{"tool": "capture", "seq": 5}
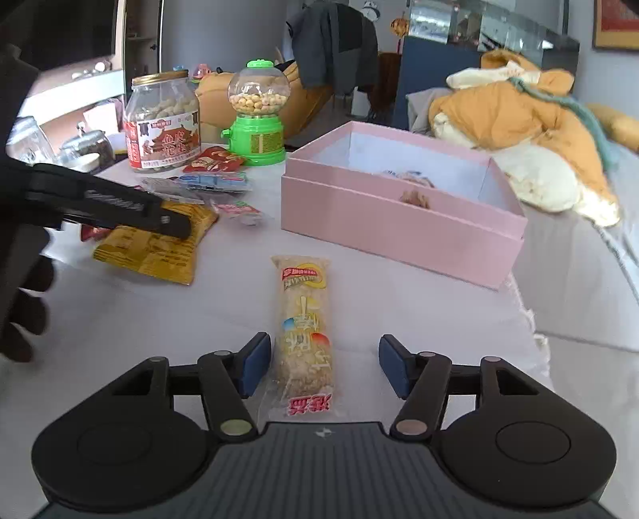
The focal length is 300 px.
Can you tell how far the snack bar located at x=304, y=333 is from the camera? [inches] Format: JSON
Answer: {"result_in": 5.8}
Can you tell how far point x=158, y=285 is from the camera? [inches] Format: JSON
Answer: {"result_in": 7.6}
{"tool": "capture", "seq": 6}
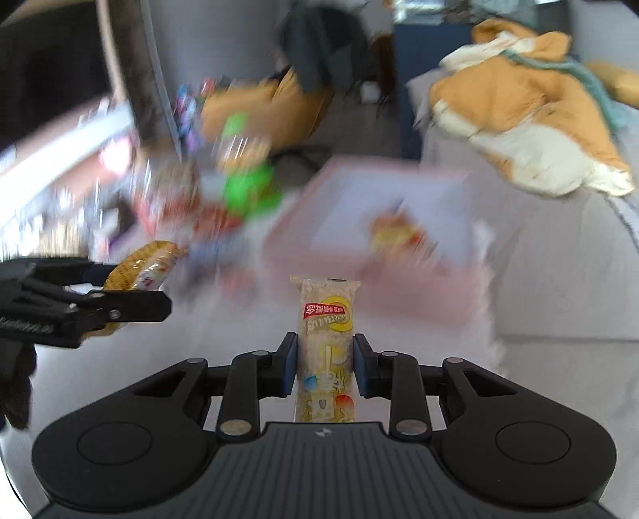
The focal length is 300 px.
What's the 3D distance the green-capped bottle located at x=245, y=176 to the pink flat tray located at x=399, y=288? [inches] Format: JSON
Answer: {"result_in": 11.6}
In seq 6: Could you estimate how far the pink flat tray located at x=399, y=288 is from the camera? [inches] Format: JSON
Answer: {"result_in": 9.6}
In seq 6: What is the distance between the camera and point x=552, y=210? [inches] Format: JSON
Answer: {"result_in": 19.0}
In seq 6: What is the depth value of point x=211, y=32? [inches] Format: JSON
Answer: {"result_in": 96.9}
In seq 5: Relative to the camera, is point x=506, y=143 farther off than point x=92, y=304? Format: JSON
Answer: {"result": true}
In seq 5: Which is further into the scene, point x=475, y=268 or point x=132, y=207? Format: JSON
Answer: {"result": "point x=475, y=268"}
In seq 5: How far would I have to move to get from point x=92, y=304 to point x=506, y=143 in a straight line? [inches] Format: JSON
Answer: {"result_in": 36.9}
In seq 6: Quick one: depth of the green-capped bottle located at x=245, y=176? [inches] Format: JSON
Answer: {"result_in": 16.4}
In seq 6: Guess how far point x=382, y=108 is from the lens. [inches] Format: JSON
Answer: {"result_in": 110.7}
